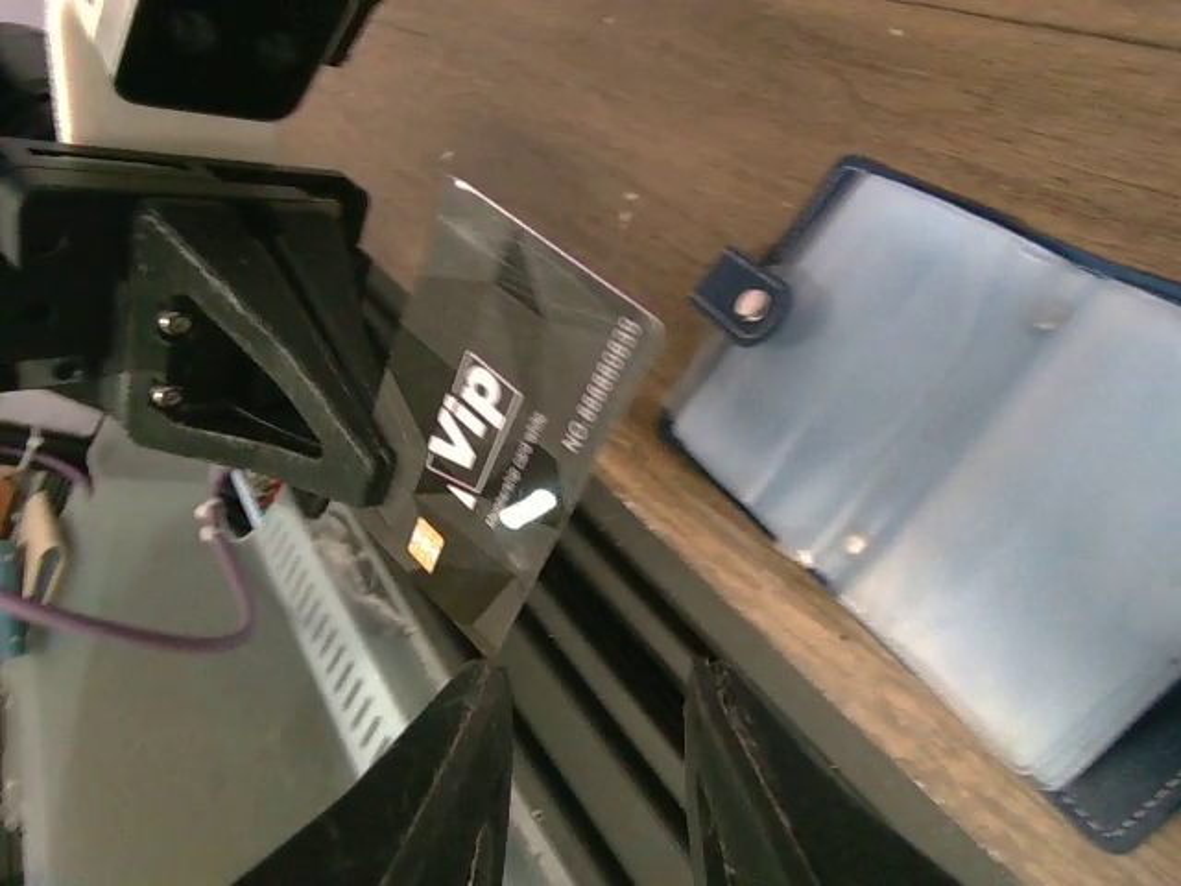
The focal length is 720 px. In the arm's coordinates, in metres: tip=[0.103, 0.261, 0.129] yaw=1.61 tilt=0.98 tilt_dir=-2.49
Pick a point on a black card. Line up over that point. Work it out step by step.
Black card: at (519, 351)
Where the gripper would land: (900, 691)
Error right in the image ≈ -0.024 m
Error up in the image ≈ 0.060 m
Image right, in the arm's axes = (cos(yaw), sin(yaw)) = (cos(1.61), sin(1.61)) = (-0.039, 0.999)
Image up, in the arm's axes = (-sin(yaw), cos(yaw)) = (-0.999, -0.039)
Move = error right × image right + error up × image up = -0.024 × (-0.039, 0.999) + 0.060 × (-0.999, -0.039) = (-0.059, -0.026) m
Goal = tip + move = (0.103, 0.261) + (-0.059, -0.026) = (0.044, 0.235) m
Distance to move = √((-0.059)² + (-0.026)²) = 0.064 m
Lined up before the move (within 0.02 m)? 0.064 ≥ 0.02, so no
